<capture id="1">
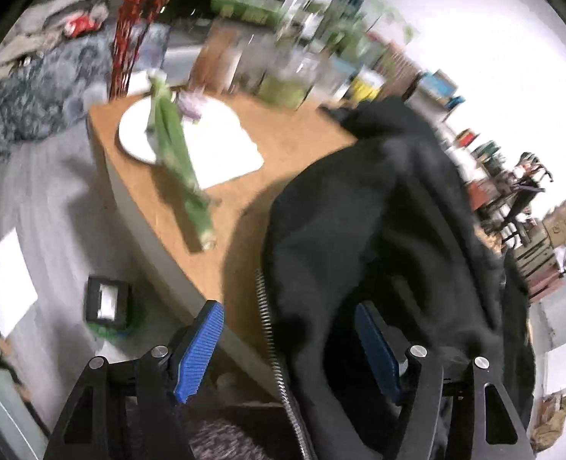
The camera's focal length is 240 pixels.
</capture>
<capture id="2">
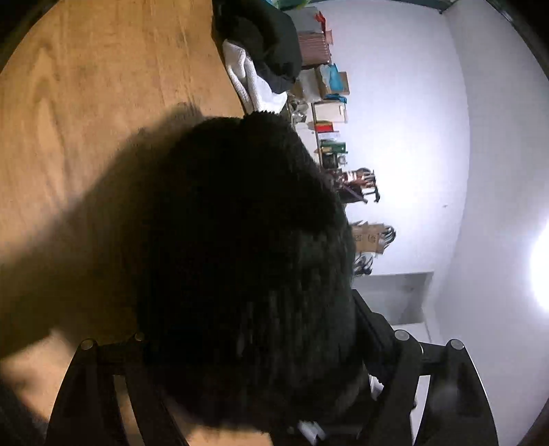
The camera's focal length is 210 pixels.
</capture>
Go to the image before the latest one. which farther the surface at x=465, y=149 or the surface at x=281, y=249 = the surface at x=465, y=149
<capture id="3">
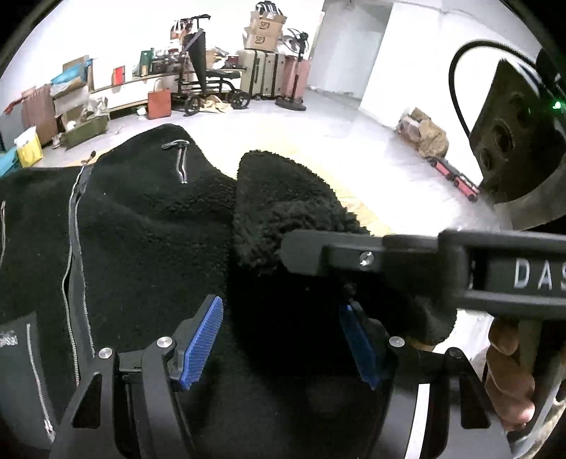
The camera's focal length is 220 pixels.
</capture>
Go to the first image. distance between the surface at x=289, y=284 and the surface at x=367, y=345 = 7.6 cm
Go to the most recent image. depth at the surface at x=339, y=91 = 308.1 cm
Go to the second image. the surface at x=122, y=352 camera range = 5.6 cm
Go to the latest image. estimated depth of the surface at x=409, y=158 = 209.7 cm
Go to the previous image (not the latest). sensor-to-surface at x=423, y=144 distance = 209.5 cm
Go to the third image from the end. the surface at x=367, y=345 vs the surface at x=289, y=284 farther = the surface at x=289, y=284
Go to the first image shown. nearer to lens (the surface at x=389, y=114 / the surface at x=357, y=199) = the surface at x=357, y=199
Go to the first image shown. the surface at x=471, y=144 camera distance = 167.4 cm
